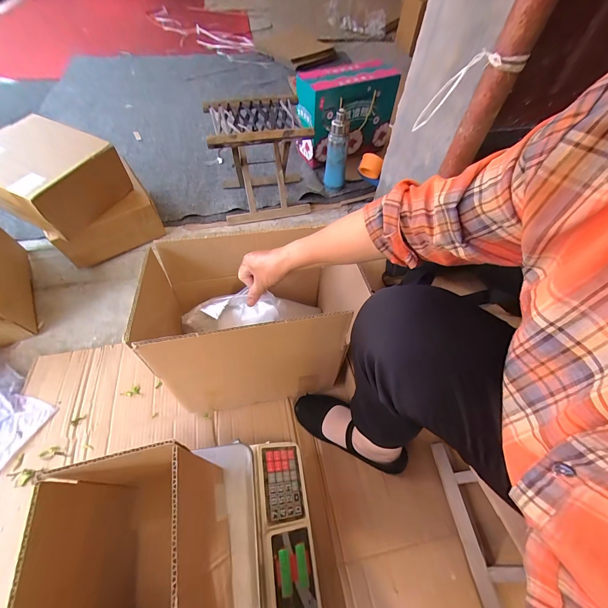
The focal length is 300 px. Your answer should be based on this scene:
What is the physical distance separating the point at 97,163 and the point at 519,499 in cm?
98.2

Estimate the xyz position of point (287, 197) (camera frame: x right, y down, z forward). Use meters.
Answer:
(-0.058, -0.367, 1.024)

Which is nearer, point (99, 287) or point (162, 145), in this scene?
point (99, 287)

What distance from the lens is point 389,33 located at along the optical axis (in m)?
1.759

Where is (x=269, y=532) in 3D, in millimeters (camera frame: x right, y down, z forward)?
(-54, 362, 470)

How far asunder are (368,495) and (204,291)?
516mm

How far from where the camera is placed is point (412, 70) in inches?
24.53

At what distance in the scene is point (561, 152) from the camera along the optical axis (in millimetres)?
186

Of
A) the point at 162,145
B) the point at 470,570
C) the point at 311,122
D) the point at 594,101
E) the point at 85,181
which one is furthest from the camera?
the point at 162,145

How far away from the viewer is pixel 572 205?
0.193 meters

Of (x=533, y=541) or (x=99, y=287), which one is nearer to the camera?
(x=533, y=541)

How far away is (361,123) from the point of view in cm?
104.8

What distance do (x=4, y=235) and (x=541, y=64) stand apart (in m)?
1.196

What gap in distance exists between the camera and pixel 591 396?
185mm

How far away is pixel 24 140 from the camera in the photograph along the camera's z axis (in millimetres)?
731

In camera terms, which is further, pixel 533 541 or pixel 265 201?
pixel 265 201

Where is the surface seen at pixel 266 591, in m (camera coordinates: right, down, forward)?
(-0.054, 0.409, 0.423)

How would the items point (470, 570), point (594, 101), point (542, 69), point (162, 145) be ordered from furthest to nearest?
1. point (162, 145)
2. point (470, 570)
3. point (542, 69)
4. point (594, 101)

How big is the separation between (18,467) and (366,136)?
4.336ft

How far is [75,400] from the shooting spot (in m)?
0.639

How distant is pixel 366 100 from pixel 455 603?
4.145 feet

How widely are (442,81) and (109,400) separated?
0.934 meters

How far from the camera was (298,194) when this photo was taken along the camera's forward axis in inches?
40.04
